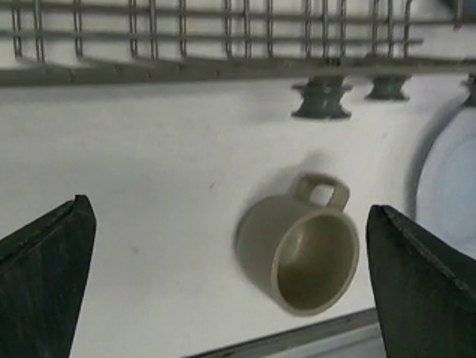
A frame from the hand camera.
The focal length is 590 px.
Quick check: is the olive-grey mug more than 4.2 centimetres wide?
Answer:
yes
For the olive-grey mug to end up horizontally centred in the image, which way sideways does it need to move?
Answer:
left
